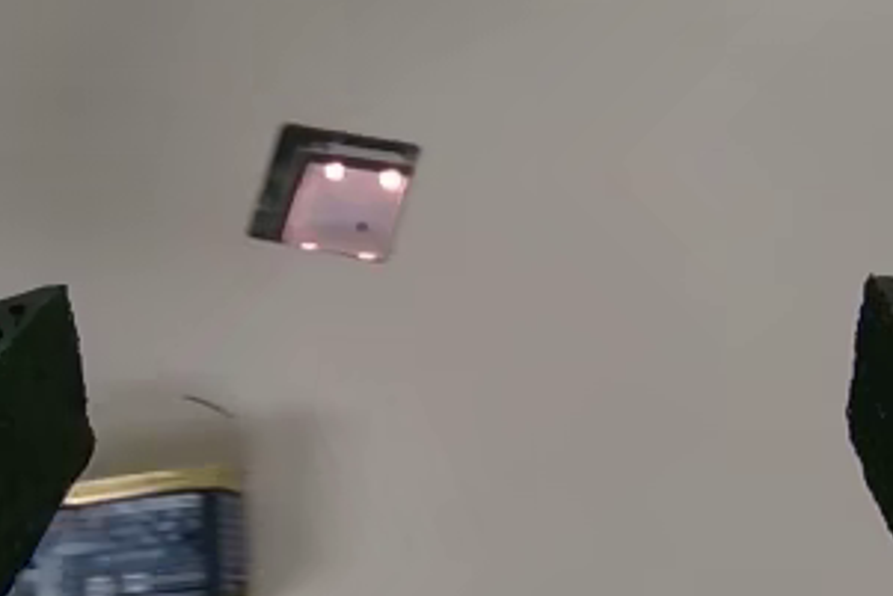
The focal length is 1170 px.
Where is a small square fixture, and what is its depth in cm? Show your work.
Location: (336, 185)
Edges: (317, 252), (350, 135)
Size in the image = √((350 − 317)² + (252 − 135)²) = 122 px
Physical size ≈ 5.1 cm
Distance = focal length × physical size / size in the image = 1170 × 5.1 / 122 = 48.9 cm
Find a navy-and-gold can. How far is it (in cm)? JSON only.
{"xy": [137, 553], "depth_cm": 38.6}
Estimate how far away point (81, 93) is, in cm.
50.3
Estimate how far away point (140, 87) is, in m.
0.50
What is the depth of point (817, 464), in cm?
41.2
